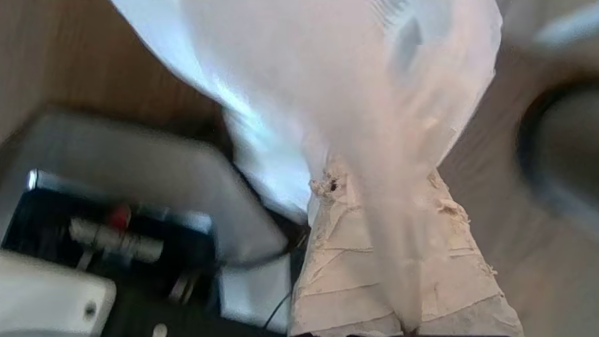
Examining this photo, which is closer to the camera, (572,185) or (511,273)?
(572,185)

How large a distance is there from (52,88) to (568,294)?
1.05 metres

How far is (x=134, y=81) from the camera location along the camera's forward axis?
0.84 metres

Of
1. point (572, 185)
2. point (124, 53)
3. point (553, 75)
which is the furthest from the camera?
point (124, 53)

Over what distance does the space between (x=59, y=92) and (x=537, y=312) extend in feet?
3.29

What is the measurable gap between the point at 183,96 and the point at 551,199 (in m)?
0.68

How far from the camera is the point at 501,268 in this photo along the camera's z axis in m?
0.75

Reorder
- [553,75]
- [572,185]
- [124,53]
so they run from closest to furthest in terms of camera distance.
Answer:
[572,185]
[553,75]
[124,53]

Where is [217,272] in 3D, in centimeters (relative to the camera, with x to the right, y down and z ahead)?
(-10.5, 13.4, 57.2)

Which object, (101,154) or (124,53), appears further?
(124,53)

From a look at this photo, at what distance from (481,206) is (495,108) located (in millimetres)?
175

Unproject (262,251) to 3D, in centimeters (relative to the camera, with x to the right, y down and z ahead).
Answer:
(-4.6, 10.7, 56.1)

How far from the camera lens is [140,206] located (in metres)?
0.58

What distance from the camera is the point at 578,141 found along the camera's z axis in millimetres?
547

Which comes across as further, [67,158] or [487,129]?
[487,129]

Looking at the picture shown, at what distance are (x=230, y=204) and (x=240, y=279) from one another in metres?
0.10

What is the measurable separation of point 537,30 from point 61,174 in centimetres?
75.4

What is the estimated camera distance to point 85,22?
0.84 meters

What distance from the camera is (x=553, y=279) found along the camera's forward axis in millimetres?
738

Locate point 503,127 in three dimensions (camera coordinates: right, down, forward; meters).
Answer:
(0.355, -0.071, 0.709)

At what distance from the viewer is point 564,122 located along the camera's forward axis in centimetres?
60.9

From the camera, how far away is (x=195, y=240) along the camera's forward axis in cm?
57.2

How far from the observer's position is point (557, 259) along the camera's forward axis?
734 mm
